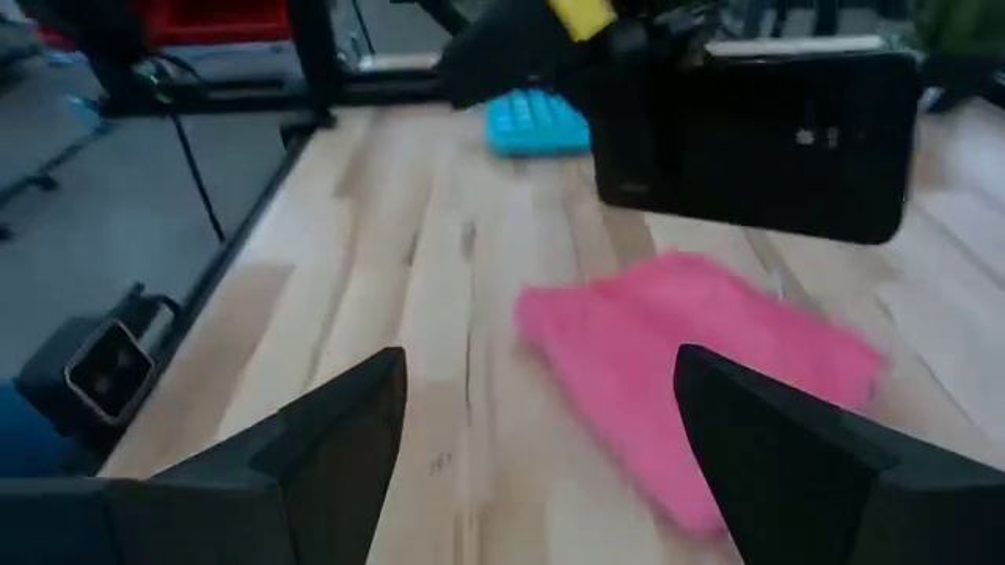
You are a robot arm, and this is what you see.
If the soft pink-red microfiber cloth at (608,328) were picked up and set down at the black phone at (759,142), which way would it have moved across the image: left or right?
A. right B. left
A
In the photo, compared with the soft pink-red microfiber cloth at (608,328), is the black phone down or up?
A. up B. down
A
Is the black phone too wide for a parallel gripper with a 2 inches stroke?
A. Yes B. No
A
